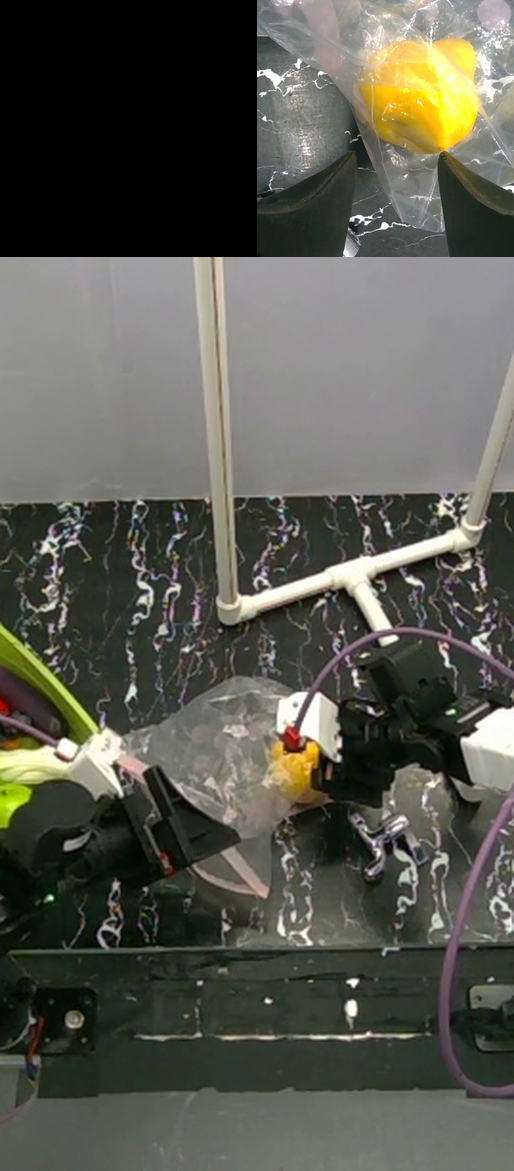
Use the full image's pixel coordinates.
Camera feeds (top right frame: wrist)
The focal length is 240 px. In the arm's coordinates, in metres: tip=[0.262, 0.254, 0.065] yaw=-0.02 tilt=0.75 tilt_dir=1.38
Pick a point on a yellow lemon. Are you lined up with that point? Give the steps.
Yellow lemon: pixel (420, 105)
Going straight down, the gripper lands at: (388, 142)
Error right in the image ~ 0.011 m
Error up in the image ~ 0.031 m
Image right, in the arm's axes = (cos(yaw), sin(yaw)) = (cos(-0.02), sin(-0.02)) = (1.000, -0.020)
Image up, in the arm's axes = (-sin(yaw), cos(yaw)) = (0.020, 1.000)
Move = error right * image right + error up * image up = 0.011 * (1.000, -0.020) + 0.031 * (0.020, 1.000) = (0.012, 0.031) m
New position = tip + move = (0.262, 0.254) + (0.012, 0.031) = (0.274, 0.285) m
Length of the move = sqrt(0.012**2 + 0.031**2) = 0.033 m
Lined up (within 0.02 m)? 0.033 >= 0.02, so no
